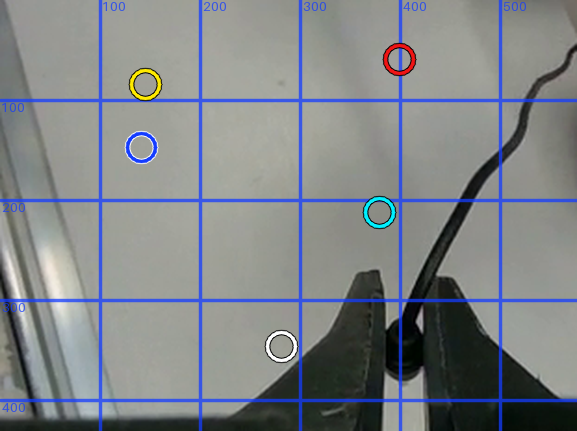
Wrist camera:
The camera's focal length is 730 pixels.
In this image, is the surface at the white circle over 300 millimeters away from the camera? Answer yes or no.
Yes.
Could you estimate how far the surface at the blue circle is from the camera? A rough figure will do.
457 millimeters.
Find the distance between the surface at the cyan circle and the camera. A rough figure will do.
459 millimeters.
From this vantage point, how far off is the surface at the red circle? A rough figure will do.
487 millimeters.
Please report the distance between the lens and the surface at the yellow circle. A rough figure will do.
467 millimeters.
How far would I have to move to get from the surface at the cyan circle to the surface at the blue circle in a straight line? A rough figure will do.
149 millimeters.
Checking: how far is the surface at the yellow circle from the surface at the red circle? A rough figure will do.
165 millimeters.
